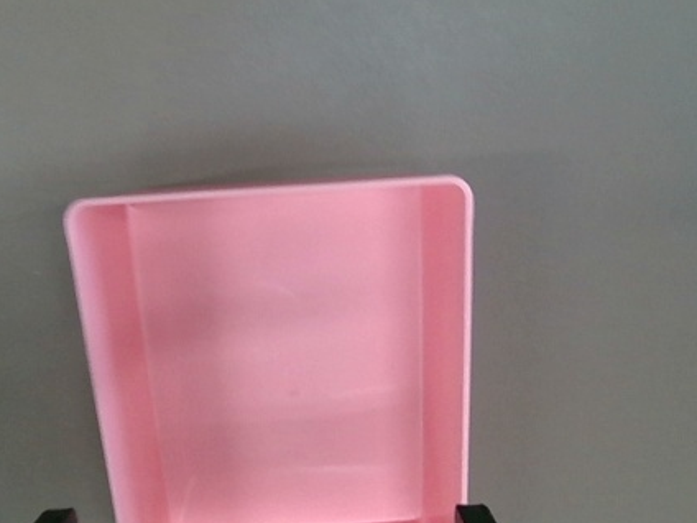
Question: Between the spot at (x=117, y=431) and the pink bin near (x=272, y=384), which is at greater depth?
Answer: pink bin near (x=272, y=384)

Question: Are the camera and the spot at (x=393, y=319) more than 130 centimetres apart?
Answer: No

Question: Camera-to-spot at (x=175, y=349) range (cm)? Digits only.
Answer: 49.2

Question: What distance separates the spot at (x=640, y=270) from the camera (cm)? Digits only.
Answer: 51.2

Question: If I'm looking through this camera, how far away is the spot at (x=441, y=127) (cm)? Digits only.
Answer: 46.9

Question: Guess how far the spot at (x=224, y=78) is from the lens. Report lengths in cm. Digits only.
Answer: 44.5

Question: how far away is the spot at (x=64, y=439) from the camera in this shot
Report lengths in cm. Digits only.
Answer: 50.1

